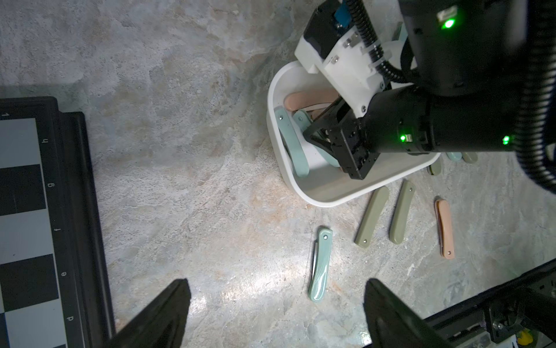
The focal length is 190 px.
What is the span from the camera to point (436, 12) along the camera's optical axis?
0.360ft

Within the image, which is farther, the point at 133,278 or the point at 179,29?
the point at 179,29

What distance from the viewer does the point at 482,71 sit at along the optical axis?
0.402 feet

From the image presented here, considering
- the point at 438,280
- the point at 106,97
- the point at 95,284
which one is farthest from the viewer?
the point at 438,280

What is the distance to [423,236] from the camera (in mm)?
337

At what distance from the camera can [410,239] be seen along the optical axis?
33.0 cm

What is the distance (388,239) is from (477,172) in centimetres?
23.8

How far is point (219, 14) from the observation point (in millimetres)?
268

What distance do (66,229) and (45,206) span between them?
0.085 ft

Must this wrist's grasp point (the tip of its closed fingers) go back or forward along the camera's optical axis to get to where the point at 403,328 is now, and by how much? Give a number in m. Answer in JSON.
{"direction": "back", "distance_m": 0.029}

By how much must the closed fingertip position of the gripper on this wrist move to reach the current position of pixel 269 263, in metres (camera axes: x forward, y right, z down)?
(0.174, -0.007, 0.060)

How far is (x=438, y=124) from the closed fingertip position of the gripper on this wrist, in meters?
0.17

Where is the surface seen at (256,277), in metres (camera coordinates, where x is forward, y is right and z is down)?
(0.264, -0.024, 0.127)

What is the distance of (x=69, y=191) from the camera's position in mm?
189

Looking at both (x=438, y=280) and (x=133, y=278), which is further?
(x=438, y=280)

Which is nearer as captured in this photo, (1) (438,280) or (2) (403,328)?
(2) (403,328)

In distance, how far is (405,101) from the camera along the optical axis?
0.17 meters

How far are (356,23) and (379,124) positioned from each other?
0.08 metres

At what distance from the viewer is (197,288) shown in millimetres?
245

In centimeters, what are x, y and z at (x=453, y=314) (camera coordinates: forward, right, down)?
(34.4, 31.8, 22.6)

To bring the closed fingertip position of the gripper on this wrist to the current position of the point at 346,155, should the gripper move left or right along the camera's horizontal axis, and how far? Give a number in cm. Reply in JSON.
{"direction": "right", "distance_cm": 7.5}

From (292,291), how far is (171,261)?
16.5 centimetres

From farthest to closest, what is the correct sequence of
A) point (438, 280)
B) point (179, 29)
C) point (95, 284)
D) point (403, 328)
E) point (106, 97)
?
point (438, 280) → point (179, 29) → point (106, 97) → point (95, 284) → point (403, 328)

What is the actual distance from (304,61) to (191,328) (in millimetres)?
319

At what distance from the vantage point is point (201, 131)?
0.26 m

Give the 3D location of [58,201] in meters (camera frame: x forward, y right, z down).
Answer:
(0.183, -0.203, 0.021)

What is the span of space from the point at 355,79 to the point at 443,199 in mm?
296
